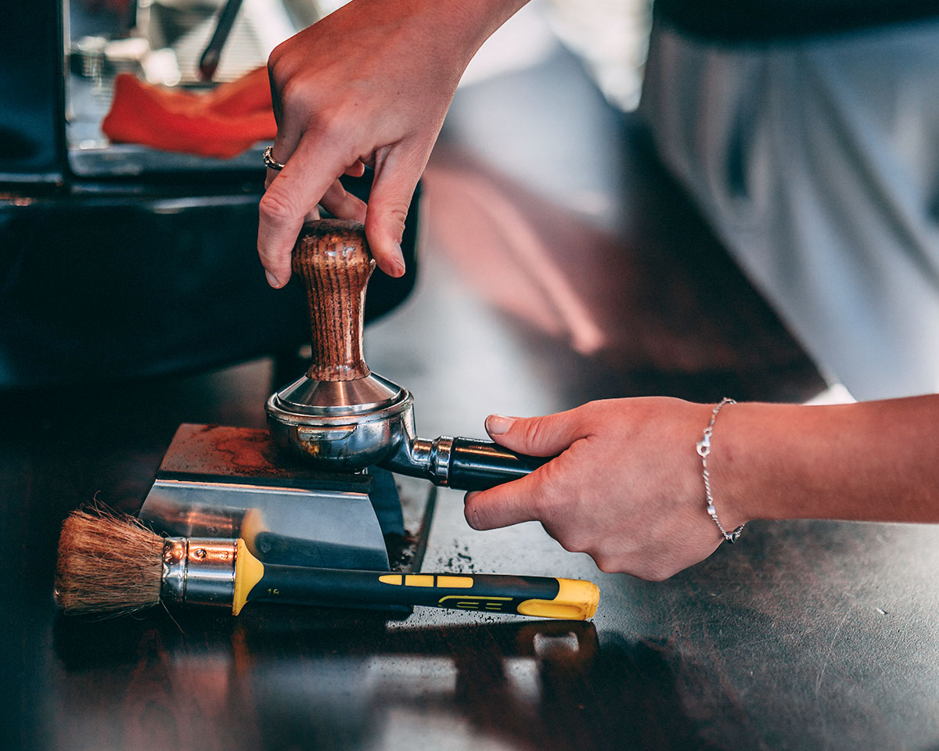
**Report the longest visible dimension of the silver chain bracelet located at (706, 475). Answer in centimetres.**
around 6.0 cm

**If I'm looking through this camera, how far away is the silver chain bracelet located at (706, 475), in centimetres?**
around 56.4 cm

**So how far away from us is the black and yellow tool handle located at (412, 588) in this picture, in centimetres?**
around 55.5 cm

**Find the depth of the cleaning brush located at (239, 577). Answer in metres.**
around 0.550 m

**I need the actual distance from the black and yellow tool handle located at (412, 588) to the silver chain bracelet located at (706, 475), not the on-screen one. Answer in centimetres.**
around 13.9 cm

